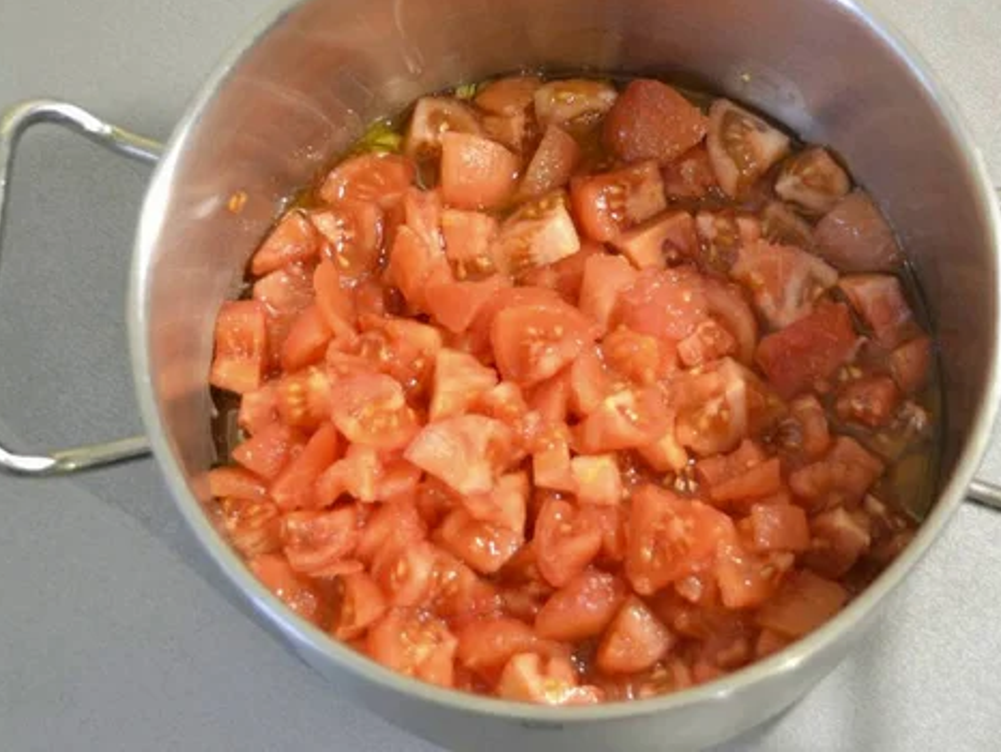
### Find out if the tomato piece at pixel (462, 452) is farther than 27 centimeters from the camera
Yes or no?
yes

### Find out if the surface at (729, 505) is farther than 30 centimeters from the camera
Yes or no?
yes

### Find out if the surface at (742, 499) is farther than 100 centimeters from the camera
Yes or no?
no

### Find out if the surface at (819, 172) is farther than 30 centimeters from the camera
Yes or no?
yes

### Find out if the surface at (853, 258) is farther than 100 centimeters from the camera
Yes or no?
no

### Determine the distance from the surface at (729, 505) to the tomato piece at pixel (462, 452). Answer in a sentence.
The direct distance between the surface at (729, 505) and the tomato piece at pixel (462, 452) works out to 3.1 inches.

